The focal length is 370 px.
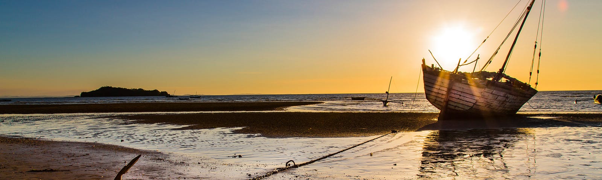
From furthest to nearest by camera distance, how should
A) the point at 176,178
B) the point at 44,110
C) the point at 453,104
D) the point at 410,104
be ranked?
1. the point at 410,104
2. the point at 44,110
3. the point at 453,104
4. the point at 176,178

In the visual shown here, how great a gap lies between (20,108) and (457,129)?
59527 mm

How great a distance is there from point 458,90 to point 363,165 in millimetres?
18394

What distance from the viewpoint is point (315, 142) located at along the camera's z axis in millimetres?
13805

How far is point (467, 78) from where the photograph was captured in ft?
82.0

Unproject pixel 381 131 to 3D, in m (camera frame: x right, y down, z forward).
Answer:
(3.96, 2.02, 18.12)

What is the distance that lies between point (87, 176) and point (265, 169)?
12.5ft

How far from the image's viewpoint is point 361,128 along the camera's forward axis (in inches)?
767

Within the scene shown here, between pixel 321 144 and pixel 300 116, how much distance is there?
16.4 m

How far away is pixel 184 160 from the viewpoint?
400 inches

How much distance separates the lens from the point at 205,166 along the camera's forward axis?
918cm

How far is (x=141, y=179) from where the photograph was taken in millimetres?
7699

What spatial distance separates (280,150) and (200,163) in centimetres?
297

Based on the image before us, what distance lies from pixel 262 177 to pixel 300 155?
119 inches

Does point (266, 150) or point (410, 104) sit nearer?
point (266, 150)

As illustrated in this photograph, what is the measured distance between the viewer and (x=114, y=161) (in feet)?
32.7

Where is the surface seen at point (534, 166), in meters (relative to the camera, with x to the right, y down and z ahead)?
(5.64, 1.85, 8.94)

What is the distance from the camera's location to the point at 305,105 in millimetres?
56719

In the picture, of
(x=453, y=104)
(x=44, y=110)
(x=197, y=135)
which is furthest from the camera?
(x=44, y=110)

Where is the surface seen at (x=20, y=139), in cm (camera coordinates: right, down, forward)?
(-1167, 206, 1535)

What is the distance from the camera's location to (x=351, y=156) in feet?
34.6

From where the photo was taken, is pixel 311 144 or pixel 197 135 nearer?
pixel 311 144
